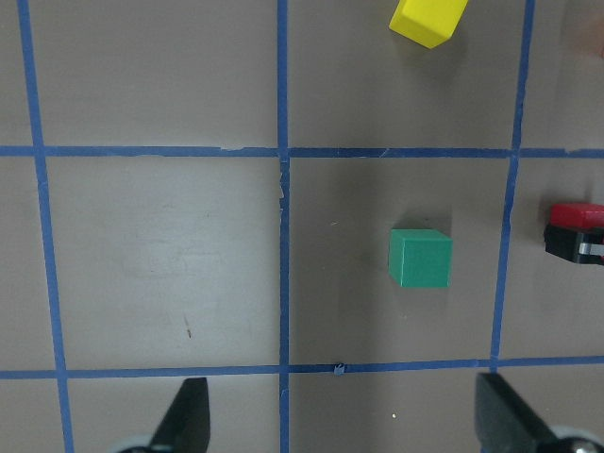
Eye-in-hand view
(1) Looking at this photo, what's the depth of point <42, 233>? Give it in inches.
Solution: 17.3 in
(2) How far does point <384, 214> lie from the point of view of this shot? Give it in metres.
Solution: 0.458 m
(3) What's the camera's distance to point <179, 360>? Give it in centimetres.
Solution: 47.6 cm
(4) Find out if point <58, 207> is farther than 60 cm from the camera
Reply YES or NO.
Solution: NO
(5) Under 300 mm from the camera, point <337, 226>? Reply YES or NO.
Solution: NO
